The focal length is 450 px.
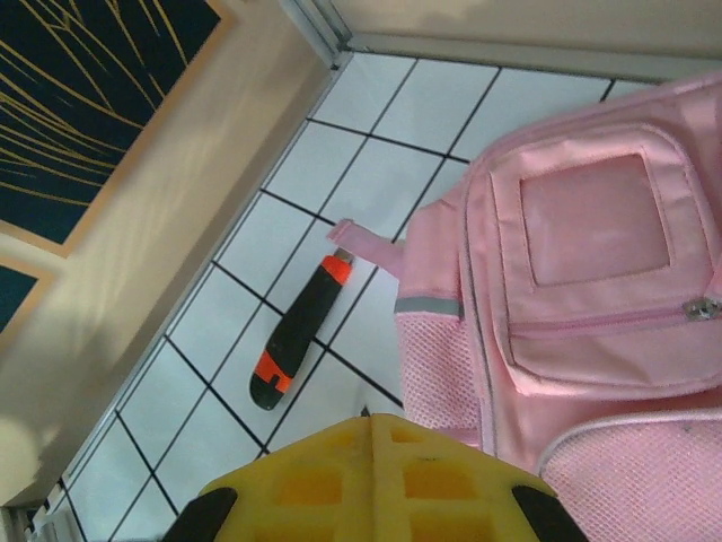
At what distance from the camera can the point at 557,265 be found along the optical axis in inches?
10.31

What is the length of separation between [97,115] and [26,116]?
2.37 inches

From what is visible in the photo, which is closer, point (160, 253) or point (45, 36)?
point (45, 36)

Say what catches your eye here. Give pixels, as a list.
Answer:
- mesh side panel (436,373)

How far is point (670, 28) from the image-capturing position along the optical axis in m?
0.320

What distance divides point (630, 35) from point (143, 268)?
548mm

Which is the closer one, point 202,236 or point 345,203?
point 345,203

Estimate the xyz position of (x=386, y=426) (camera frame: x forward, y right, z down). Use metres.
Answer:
(0.083, 0.005, 0.028)

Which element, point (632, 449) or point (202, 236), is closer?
point (632, 449)

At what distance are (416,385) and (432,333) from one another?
34mm

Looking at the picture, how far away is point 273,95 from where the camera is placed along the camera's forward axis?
0.575 metres

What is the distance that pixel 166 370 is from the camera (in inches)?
18.93

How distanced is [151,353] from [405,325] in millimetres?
345

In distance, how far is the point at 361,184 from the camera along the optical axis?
43.9 cm

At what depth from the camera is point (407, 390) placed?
0.281 metres

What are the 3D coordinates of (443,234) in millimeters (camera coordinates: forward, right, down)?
(305, 57, -28)

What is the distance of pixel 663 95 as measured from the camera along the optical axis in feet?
0.865

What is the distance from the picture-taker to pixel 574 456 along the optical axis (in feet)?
0.699
